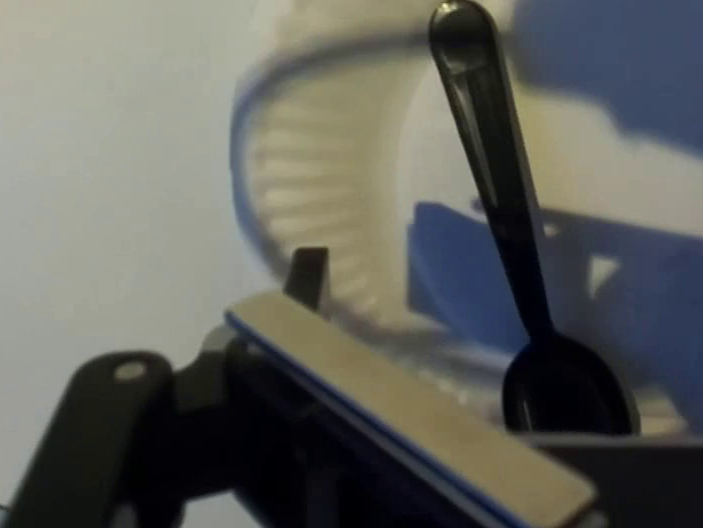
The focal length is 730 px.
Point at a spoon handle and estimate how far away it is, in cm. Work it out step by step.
Pixel: (463, 51)
Edge pixels: (472, 174), (526, 161)
Apparent size = √((526 - 472)² + (174 - 161)²) = 56 px
Physical size ≈ 1.4 cm
Depth = focal length · physical size / apparent size = 730 · 1.4 / 56 = 18.2 cm
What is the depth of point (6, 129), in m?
0.249
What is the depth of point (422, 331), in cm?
21.9
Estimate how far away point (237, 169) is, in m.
0.210
